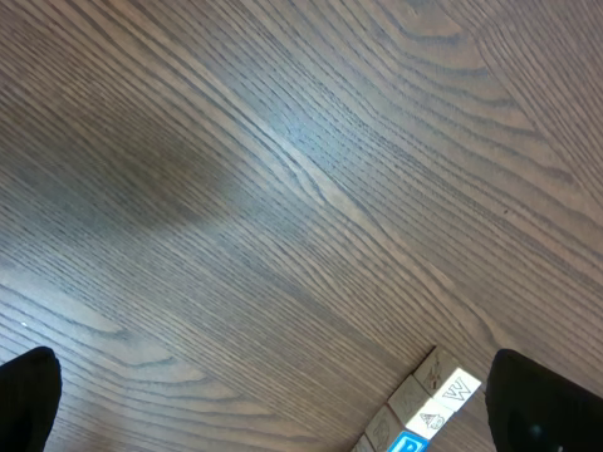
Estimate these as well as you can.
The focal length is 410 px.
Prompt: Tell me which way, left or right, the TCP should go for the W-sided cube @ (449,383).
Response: Right.

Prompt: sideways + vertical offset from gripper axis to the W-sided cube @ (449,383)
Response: Right by 13.4 cm and down by 16.5 cm.

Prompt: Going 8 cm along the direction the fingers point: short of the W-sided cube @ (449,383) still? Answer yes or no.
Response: Yes.

